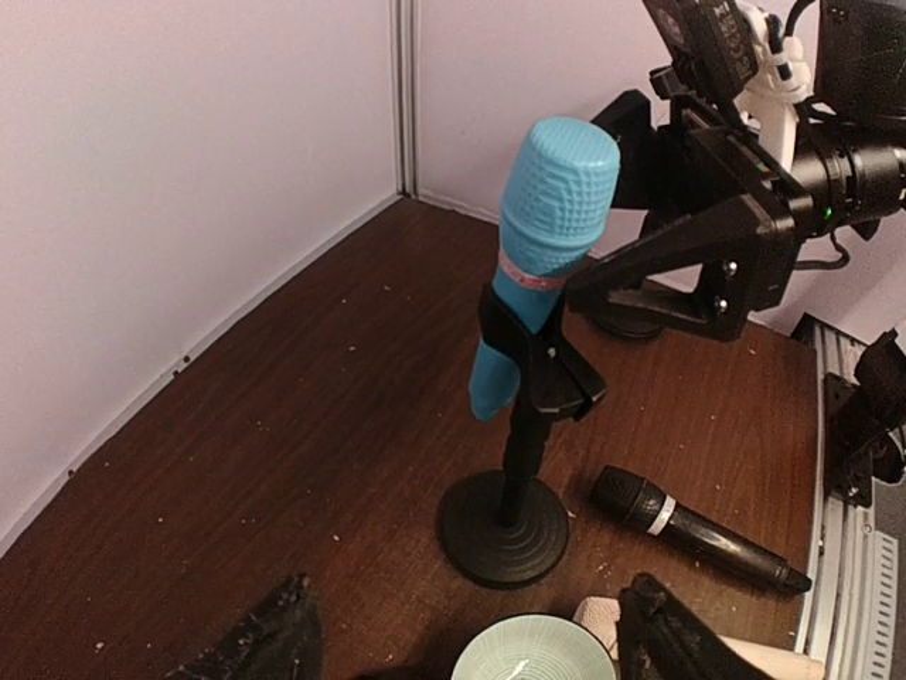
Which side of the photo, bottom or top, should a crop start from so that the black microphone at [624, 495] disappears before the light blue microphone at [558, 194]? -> Bottom.
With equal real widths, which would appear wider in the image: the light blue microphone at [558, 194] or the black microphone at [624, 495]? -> The light blue microphone.
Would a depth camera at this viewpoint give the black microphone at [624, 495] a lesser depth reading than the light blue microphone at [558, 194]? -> No.
